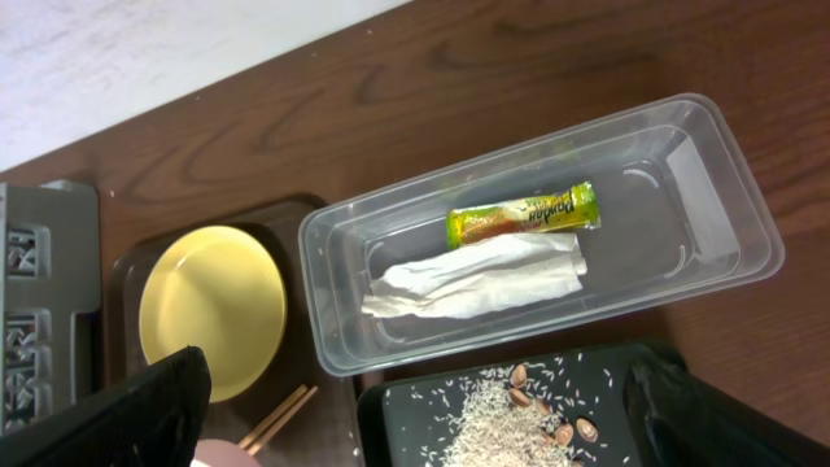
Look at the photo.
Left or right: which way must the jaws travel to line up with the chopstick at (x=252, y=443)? left
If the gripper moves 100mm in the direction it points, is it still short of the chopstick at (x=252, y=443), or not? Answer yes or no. yes
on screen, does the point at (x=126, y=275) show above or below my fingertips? above
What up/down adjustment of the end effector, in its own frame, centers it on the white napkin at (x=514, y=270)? 108mm down
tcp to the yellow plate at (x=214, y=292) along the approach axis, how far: 329mm
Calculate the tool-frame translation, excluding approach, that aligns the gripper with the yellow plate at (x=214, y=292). 224mm to the left; 188mm down
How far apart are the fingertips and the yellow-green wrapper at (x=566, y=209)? 305mm
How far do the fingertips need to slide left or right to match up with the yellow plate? 224mm to the left
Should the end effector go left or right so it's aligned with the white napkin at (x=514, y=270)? right
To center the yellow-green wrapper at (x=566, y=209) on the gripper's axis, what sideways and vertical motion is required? 132mm to the right; 62mm down
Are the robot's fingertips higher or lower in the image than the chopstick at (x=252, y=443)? higher
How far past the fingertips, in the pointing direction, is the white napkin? 242mm
